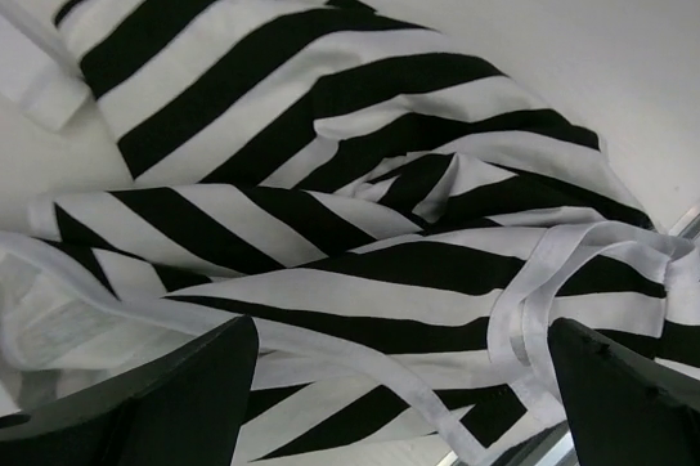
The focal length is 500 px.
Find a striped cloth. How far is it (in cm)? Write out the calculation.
Location: (350, 184)
Edges: (31, 212), (648, 219)
Size in pixels = sqrt((648 - 31)^2 + (219 - 212)^2) = 617 px
True size ≈ 29.0 cm
Depth = focal length * true size / size in pixels = 500 * 29.0 / 617 = 23.5 cm
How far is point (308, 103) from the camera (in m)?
0.238
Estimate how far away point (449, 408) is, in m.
0.234
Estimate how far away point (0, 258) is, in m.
0.239
